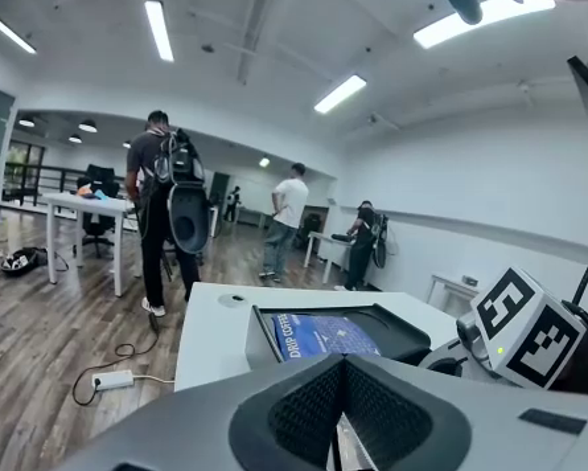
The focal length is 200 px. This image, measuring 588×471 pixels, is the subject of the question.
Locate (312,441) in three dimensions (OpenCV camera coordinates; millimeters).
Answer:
(3, 89, 61)

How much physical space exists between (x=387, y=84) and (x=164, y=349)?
392.1 cm

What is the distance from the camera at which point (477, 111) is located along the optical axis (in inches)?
69.30

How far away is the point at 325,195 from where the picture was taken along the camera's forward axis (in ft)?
16.502

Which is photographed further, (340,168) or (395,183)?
(340,168)

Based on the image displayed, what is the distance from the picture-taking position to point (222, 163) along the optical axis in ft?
17.019

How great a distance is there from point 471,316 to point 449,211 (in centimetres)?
270.3

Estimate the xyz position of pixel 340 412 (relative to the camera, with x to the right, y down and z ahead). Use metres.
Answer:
(0.020, 0.096, 0.083)

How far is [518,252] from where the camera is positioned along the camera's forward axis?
49.02 inches

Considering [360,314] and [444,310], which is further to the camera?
[444,310]

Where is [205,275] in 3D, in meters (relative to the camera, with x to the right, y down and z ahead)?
(-1.123, 0.484, 2.468)

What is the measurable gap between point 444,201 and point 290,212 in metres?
2.115

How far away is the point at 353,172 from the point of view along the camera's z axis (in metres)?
4.207

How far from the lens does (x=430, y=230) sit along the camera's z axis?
7.731 feet

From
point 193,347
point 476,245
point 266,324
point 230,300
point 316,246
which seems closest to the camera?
point 266,324

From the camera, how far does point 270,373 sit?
7.7 cm

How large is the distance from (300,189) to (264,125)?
2130mm

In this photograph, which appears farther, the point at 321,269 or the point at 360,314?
the point at 321,269

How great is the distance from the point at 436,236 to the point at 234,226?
4.877 m

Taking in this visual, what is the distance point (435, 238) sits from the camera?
226.0 centimetres

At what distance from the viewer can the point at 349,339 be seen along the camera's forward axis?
221 millimetres

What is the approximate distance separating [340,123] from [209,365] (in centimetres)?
465.0

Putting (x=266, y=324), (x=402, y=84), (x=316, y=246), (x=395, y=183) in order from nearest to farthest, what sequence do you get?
(x=266, y=324) → (x=402, y=84) → (x=395, y=183) → (x=316, y=246)
